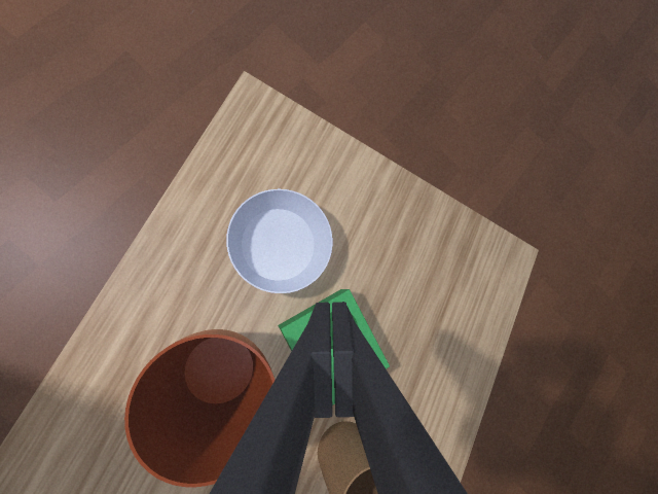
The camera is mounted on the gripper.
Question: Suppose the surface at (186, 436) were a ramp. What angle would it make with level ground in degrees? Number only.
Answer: 83

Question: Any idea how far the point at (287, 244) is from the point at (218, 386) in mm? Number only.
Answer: 145

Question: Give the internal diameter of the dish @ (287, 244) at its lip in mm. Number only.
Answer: 94

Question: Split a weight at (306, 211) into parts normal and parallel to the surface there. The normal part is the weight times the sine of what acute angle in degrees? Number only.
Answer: 22

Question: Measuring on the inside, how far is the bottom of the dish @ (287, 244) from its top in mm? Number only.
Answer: 28

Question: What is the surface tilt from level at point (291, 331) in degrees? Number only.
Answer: 1

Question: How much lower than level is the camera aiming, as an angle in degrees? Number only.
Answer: 75

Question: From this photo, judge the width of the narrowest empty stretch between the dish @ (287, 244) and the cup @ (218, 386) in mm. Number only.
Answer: 41

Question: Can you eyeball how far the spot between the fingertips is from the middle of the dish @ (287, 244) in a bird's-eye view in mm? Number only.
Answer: 61

